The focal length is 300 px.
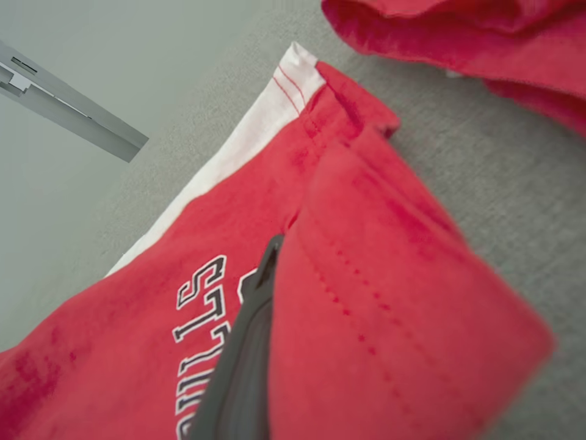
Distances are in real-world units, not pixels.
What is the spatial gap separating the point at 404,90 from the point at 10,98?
669 mm

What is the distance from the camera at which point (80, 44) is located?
472mm

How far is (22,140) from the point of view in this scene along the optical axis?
53.5 cm

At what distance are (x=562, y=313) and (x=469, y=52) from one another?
3.10 inches

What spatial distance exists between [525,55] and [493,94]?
0.95 inches

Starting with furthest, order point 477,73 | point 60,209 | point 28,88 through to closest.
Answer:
point 60,209 > point 28,88 > point 477,73

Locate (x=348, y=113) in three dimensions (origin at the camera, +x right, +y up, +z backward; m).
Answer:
(0.022, 0.043, -0.121)

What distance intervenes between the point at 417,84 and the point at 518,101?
0.138 feet

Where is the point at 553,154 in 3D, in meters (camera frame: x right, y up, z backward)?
(0.076, 0.019, -0.089)

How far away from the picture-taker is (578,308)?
75 millimetres

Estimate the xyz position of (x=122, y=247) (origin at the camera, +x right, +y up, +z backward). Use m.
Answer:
(-0.131, -0.021, -0.224)

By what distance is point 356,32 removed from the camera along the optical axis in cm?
13.0

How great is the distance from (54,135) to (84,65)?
158 millimetres

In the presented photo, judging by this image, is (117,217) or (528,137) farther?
(117,217)

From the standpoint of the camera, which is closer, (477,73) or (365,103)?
(477,73)

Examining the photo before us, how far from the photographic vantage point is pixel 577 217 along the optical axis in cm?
8.1

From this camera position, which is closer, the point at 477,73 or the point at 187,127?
the point at 477,73

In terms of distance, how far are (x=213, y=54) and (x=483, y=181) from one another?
1.955ft

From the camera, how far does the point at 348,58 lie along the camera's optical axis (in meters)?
0.155

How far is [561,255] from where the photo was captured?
0.080 meters

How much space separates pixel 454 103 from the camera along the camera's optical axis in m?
0.112

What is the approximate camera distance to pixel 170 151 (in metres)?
0.244

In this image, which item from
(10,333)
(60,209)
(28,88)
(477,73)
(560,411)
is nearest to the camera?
(560,411)
